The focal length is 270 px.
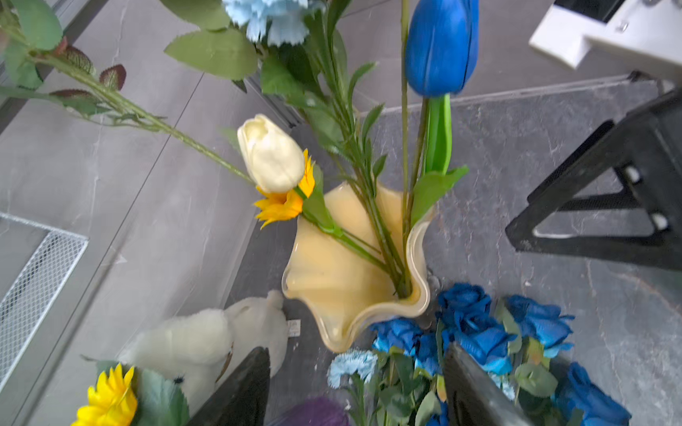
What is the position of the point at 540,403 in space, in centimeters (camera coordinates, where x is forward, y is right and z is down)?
(28.2, 22.0, 19.6)

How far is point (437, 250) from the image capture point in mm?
420

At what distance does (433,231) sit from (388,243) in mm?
168

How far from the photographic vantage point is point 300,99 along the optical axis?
0.188 m

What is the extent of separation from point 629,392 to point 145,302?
70.3cm

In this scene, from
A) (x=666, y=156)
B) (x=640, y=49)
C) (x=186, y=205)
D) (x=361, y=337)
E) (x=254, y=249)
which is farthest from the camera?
(x=254, y=249)

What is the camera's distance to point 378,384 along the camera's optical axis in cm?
36.4

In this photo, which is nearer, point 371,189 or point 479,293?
point 371,189

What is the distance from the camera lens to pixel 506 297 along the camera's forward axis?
0.345 metres

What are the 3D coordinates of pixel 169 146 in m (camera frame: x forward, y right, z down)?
(0.528, -0.323, -0.118)

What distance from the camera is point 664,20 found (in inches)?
4.68

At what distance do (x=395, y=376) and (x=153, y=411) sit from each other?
255mm

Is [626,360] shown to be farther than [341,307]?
Yes

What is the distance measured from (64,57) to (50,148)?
294 mm

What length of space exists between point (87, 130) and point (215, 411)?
1.764 feet

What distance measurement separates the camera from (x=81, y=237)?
349 millimetres

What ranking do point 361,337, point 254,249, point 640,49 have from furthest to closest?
1. point 254,249
2. point 361,337
3. point 640,49

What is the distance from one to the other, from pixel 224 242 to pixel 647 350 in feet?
2.281

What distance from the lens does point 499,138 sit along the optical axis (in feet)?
1.455

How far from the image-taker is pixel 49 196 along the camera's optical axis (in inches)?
15.97

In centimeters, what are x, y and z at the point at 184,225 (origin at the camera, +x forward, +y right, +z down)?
(55.5, -31.2, 2.3)

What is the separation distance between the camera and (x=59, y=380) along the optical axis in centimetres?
42.3

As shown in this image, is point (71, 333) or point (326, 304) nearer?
point (326, 304)
